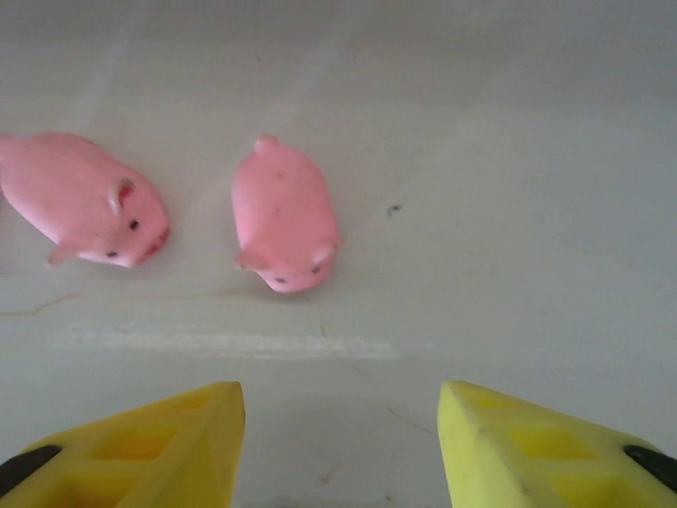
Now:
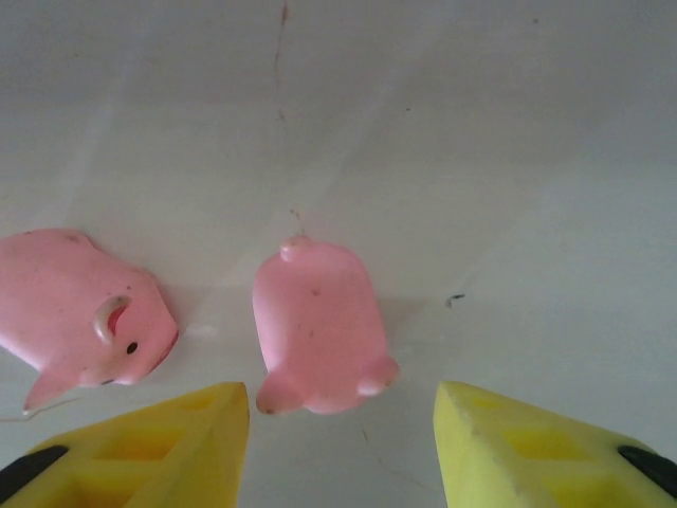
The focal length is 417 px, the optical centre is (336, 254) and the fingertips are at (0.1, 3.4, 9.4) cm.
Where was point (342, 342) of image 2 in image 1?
[301, 218]
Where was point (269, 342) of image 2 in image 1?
[243, 219]
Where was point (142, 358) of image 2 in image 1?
[141, 239]
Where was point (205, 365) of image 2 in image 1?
[190, 264]
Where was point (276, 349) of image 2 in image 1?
[249, 224]
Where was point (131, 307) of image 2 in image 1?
[135, 193]
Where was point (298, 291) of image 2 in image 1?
[268, 174]
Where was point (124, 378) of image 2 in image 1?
[125, 257]
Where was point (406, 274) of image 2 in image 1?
[355, 187]
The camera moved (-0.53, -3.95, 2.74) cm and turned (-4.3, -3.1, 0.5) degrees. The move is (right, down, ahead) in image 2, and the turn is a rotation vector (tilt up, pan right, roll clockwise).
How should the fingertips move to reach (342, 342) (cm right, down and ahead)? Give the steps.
Same point in image 1: (301, 218)
Lens distortion: small
With the camera's turn undone = (301, 218) rotated by (4.3, 3.1, -0.5) degrees = (323, 187)
Disparity in y = 187 − 342 = -155 px
Pixels from centre = 187 − 254 = -67 px
Depth = (focal length × move down − pixels from centre × move ahead) ÷ disparity = (417 × (-3.95) − (-67) × 2.74) ÷ (-155) = (-1647.15 − (-183.58)) ÷ (-155) = -1463.57 ÷ (-155) = 9.4 cm
Right of the camera = (x − centre x) × depth ÷ focal length = (342 − 336) × 9.4 ÷ 417 = 0.1 cm
Down from the camera = (y − centre y) × depth ÷ focal length = (342 − 254) × 9.4 ÷ 417 = 2.0 cm
Offset = (right, down, depth) − fingertips = (0.1, 2.0, 9.4) − (0.1, 3.4, 9.4) = (0.0, -1.4, 0.0) cm
Would closing now pinch that exact spot? maybe
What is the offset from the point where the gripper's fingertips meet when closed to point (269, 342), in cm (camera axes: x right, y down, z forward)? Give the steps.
Same point in image 1: (243, 219)
Lens distortion: small
With the camera's turn undone = (243, 219) rotated by (4.3, 3.1, -0.5) degrees = (265, 188)
Disparity in y = 188 − 342 = -154 px
Pixels from centre = 188 − 254 = -66 px
Depth = (focal length × move down − pixels from centre × move ahead) ÷ disparity = (417 × (-3.95) − (-66) × 2.74) ÷ (-154) = (-1647.15 − (-180.84)) ÷ (-154) = -1466.31 ÷ (-154) = 9.5 cm
Right of the camera = (x − centre x) × depth ÷ focal length = (269 − 336) × 9.5 ÷ 417 = -1.5 cm
Down from the camera = (y − centre y) × depth ÷ focal length = (342 − 254) × 9.5 ÷ 417 = 2.0 cm
Offset = (right, down, depth) − fingertips = (-1.5, 2.0, 9.5) − (0.1, 3.4, 9.4) = (-1.6, -1.4, 0.1) cm
Would closing now pinch that exact spot? maybe
